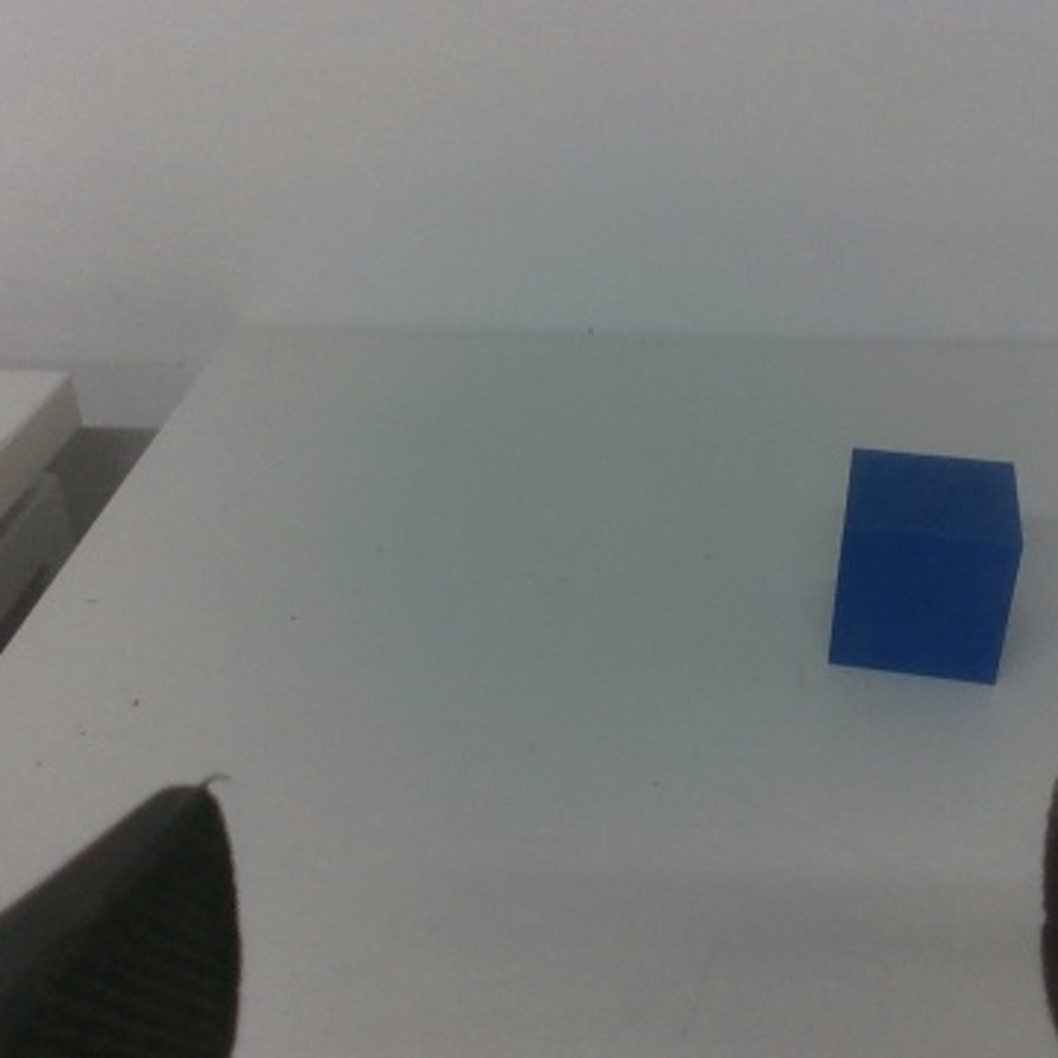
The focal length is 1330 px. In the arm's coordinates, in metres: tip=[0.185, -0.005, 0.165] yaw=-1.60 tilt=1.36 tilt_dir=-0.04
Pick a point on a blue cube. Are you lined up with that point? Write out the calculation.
Blue cube: pixel (927, 559)
Where the gripper would land if lowered straight down: below the picture
Gap right in the picture ≈ 0.098 m
Gap up in the picture ≈ 0.232 m
Picture right, in the arm's axes = (cos(yaw), sin(yaw)) = (cos(-1.60), sin(-1.60)) = (-0.029, -1.000)
Picture up, in the arm's axes = (-sin(yaw), cos(yaw)) = (1.000, -0.029)
Move = gap right · picture right + gap up · picture up = 0.098 · (-0.029, -1.000) + 0.232 · (1.000, -0.029) = (0.229, -0.105) m
Goal = tip + move = (0.185, -0.005) + (0.229, -0.105) = (0.414, -0.110) m
Distance to move = √(0.229² + (-0.105)²) = 0.252 m
Lined up (within 0.02 m)? 0.252 ≥ 0.02, so no
